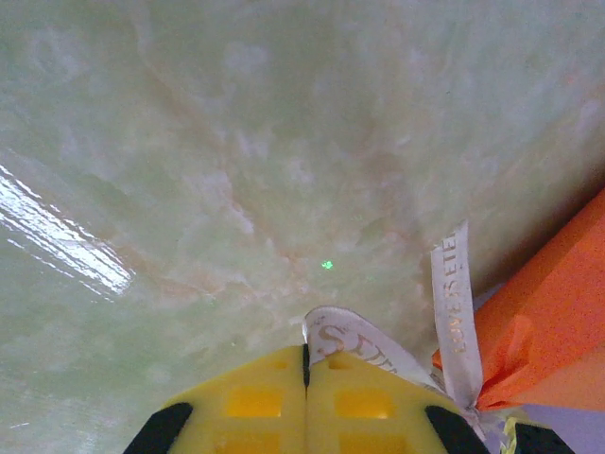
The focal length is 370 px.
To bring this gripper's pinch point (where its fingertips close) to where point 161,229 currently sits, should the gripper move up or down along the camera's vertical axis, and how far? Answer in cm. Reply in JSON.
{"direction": "up", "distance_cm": 2.9}

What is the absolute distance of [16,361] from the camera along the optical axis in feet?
0.48

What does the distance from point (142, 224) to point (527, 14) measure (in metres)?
0.18

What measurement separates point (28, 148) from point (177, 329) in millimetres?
101

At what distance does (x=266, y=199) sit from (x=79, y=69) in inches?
3.07

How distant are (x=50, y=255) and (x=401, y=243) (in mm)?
170

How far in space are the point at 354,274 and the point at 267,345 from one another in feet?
0.21

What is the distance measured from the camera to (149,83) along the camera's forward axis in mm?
112

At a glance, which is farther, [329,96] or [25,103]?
[329,96]

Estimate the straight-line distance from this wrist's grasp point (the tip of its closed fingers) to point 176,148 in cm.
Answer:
7.9

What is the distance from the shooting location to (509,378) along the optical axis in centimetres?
25.2

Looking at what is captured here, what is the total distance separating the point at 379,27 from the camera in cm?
13.5

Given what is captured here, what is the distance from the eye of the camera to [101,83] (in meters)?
0.11

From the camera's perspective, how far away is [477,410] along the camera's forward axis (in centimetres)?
27.3

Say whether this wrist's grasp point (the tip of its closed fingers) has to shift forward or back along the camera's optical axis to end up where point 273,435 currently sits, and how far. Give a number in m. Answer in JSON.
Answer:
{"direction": "back", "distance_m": 0.037}

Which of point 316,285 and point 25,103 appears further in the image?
point 316,285

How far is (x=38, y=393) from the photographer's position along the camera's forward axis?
16.1 cm

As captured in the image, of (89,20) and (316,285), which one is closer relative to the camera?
(89,20)

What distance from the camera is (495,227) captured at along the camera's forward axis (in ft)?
0.83

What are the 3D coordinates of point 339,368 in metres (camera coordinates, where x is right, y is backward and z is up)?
(0.008, -0.078, -0.030)

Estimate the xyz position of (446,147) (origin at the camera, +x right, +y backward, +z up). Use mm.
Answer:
(73, -187, 40)

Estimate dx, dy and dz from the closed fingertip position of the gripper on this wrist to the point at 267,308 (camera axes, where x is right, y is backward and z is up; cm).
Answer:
(-1.9, -10.1, -1.4)

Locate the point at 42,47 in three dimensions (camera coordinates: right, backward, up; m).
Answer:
(-0.068, -0.097, 0.047)

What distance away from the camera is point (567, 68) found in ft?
0.64

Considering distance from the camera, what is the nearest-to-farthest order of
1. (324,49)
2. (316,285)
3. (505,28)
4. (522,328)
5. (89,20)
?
(89,20) < (324,49) < (505,28) < (316,285) < (522,328)

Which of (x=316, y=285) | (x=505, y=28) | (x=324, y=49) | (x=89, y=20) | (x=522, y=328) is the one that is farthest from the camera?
(x=522, y=328)

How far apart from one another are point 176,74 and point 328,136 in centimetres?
6.3
